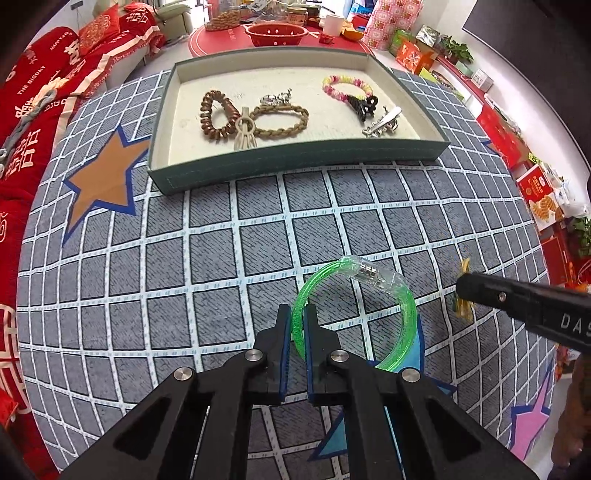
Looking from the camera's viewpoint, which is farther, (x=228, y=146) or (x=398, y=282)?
(x=228, y=146)

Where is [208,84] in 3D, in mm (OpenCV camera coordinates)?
(-114, -216, 216)

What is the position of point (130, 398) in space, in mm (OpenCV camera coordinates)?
(-127, 111, 110)

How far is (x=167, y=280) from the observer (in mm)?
144

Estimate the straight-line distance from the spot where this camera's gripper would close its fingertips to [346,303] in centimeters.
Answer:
4.2

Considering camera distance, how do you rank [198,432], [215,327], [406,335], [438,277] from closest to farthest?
[198,432], [406,335], [215,327], [438,277]

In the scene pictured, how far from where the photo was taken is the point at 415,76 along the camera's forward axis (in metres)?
0.300

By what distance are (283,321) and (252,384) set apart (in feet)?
0.125

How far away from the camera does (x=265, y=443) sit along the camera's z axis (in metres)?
0.115

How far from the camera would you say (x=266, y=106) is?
198 millimetres

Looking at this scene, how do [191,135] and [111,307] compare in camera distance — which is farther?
[191,135]

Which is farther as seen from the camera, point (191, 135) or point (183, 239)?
point (191, 135)

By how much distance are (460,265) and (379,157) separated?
129 millimetres

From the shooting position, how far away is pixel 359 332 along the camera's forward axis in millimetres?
149

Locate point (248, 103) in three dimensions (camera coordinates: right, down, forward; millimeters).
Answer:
(-54, -161, 205)

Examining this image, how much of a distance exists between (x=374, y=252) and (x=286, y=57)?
291 millimetres

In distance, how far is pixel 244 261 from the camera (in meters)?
0.156

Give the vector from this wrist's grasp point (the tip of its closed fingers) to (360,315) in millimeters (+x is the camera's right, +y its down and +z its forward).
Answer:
(44, 10, 22)

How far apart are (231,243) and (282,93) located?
169 millimetres

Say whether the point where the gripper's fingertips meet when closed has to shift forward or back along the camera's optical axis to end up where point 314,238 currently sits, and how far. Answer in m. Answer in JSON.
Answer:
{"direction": "forward", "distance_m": 0.037}

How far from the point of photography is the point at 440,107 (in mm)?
274

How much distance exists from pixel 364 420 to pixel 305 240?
13.0 centimetres

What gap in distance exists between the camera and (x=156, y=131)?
0.484ft

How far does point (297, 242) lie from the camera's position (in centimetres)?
16.4

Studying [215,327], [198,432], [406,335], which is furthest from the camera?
[215,327]

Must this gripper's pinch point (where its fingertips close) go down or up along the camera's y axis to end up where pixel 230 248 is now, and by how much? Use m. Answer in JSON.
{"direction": "up", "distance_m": 0.038}

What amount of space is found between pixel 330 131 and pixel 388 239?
12.0cm
